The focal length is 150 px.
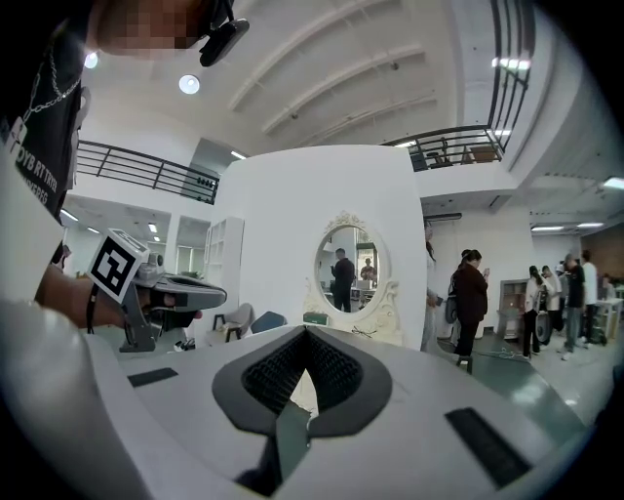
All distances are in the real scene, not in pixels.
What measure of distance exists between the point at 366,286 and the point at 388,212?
0.470 meters

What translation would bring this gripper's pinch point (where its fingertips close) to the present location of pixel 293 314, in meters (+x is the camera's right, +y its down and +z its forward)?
(-0.117, 0.466, 1.070)

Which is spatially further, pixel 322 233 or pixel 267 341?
pixel 322 233

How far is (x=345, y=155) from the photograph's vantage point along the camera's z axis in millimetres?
1039

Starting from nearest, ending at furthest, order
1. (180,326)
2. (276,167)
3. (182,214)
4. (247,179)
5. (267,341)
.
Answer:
(267,341) → (180,326) → (276,167) → (247,179) → (182,214)

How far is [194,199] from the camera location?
318.2cm

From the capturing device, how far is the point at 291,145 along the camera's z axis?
495.7 cm

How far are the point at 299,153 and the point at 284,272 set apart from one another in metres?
1.266

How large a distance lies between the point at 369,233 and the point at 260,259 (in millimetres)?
1177

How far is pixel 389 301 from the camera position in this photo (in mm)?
722

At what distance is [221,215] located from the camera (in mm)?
2771

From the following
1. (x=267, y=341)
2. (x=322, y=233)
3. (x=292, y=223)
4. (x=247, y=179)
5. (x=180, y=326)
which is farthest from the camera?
(x=247, y=179)

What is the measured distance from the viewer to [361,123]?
3.758m

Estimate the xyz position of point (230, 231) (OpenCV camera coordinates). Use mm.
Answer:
(-1060, -287, 1848)

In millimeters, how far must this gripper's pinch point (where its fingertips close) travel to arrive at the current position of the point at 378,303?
793

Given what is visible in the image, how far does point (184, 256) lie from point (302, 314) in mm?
3912

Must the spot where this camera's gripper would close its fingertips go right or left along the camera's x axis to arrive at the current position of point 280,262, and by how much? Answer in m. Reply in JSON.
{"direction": "left", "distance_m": 0.261}

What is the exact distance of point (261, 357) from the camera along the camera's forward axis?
0.064m

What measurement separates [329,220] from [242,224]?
4.747 ft

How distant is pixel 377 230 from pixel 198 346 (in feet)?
7.212

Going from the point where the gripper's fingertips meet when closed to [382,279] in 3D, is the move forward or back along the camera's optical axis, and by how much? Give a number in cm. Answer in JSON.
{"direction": "forward", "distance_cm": 65.4}

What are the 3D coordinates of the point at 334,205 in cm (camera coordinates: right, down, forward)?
(19.3, -35.0, 104.4)

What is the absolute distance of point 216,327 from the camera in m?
1.546

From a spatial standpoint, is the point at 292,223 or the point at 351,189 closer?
the point at 351,189

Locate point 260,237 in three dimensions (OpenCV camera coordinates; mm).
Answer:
(-553, -176, 1645)

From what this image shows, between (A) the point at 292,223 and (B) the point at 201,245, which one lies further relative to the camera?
(B) the point at 201,245

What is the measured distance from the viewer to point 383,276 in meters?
0.761
